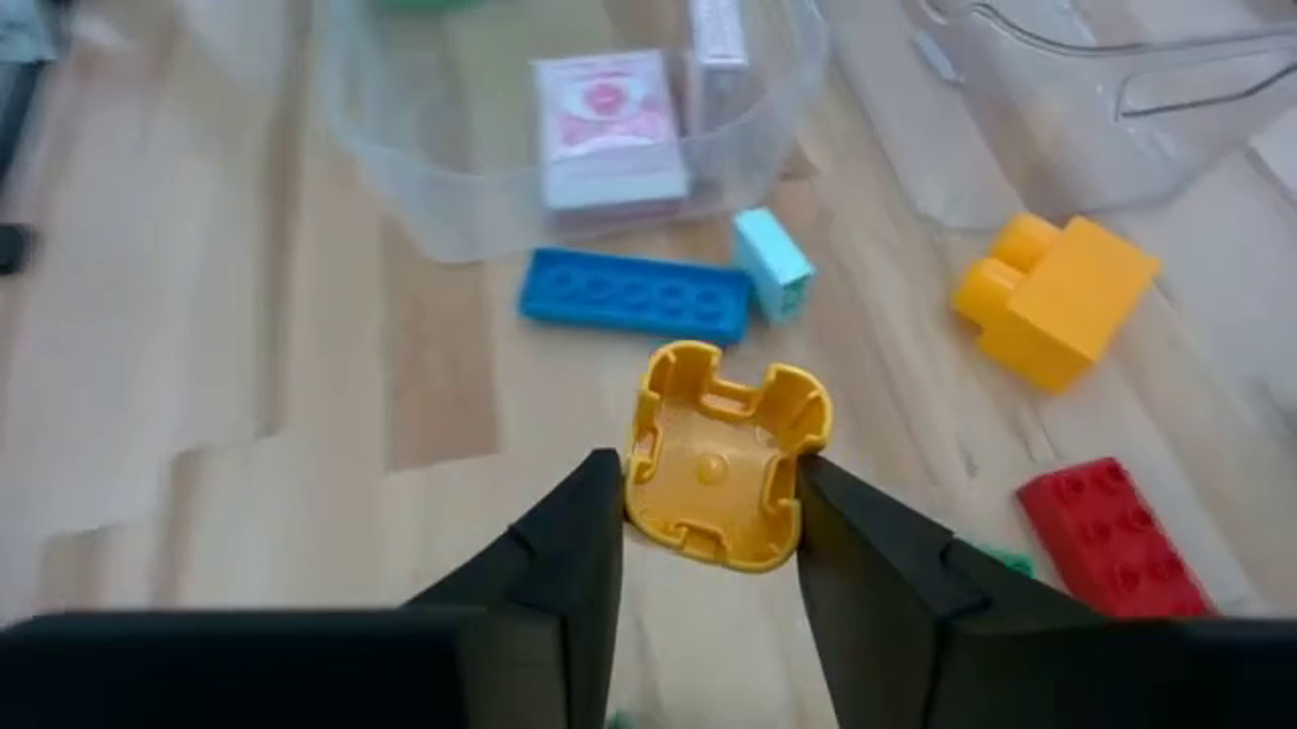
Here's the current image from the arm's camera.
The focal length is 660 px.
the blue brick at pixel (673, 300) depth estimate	29.1 centimetres
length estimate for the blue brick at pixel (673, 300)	9.9 centimetres
